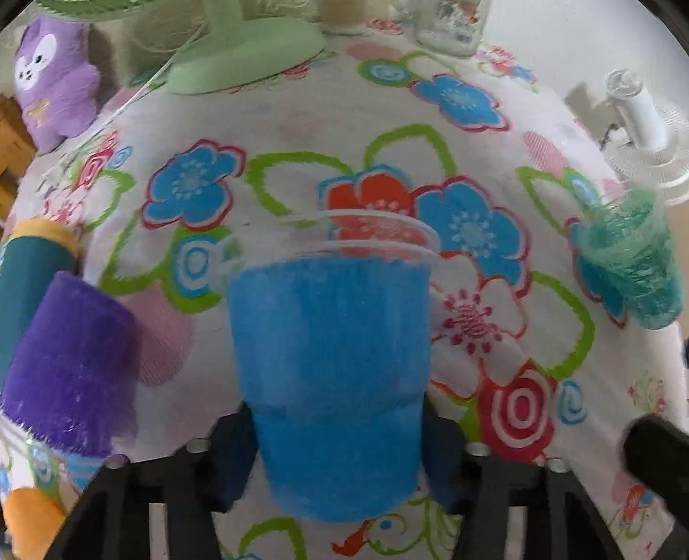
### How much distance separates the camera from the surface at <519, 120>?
20.1 cm

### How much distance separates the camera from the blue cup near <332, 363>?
7.1 cm

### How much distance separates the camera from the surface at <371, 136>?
17.9 cm

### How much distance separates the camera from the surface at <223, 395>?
11.9 cm

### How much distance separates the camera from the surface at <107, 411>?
8.9 cm

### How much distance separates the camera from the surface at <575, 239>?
15.5 cm

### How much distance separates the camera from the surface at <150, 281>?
14.0 cm

